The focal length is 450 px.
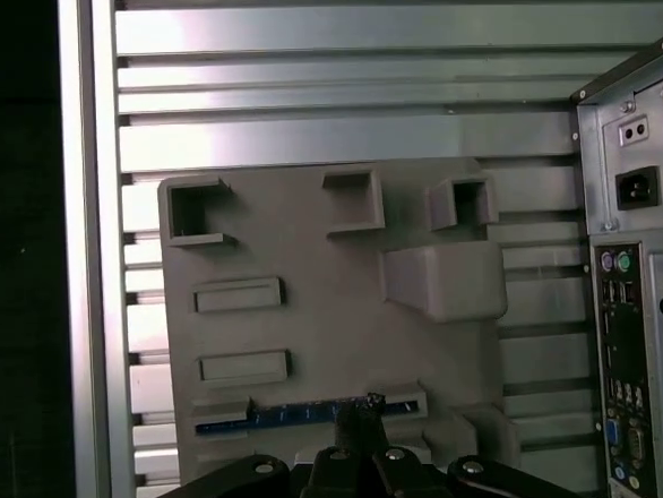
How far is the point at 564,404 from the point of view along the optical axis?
311 mm

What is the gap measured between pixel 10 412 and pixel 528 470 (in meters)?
1.154

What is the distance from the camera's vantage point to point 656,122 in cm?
26.1

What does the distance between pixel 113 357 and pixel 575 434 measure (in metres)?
0.319

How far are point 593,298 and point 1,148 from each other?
1.239m

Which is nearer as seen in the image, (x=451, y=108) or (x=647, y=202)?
(x=647, y=202)

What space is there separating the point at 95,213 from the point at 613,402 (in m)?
0.363

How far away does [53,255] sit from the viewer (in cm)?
103.9

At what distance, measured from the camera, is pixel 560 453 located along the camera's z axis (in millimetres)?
309

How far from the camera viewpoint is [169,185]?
254 millimetres

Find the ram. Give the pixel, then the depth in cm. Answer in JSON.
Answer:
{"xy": [275, 419], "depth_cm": 27.2}

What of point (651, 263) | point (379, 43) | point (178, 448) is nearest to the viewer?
point (651, 263)

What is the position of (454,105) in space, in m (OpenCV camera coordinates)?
(0.086, -0.100, 0.312)

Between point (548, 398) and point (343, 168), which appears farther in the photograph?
point (548, 398)

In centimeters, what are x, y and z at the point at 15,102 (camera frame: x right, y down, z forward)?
(-75.1, -34.8, 105.0)

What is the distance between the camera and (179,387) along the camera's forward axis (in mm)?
288

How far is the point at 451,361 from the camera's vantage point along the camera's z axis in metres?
0.301

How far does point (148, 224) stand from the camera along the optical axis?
0.970 ft
